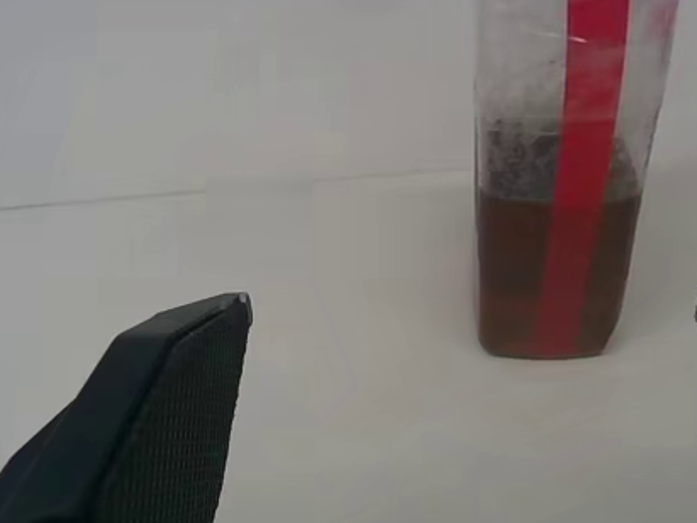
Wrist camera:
Query: Find the distance between pixel (567, 151) and the camera. Answer in cm. Return JSON.
Result: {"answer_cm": 15.6}
Query: Length of the straight line joining pixel (601, 39) and pixel (99, 440)? Answer in cm. Return JSON.
Result: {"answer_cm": 12.4}
Query: Which is farther away in this picture, pixel (601, 39) or pixel (99, 440)? Return JSON.
Result: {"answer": "pixel (601, 39)"}
Query: Tell which is farther away: pixel (184, 355) or pixel (497, 29). Return JSON.
Result: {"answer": "pixel (497, 29)"}
